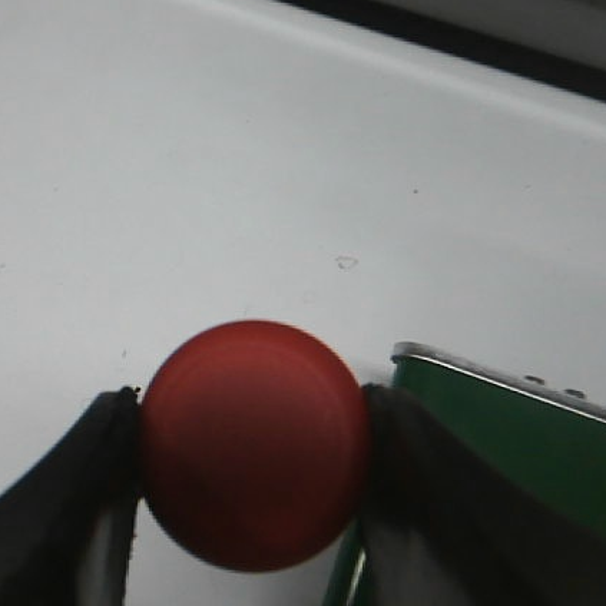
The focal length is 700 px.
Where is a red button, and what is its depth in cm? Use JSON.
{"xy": [257, 433], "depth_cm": 10.8}
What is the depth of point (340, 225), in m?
0.314
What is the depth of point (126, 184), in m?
0.319
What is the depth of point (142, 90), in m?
0.332
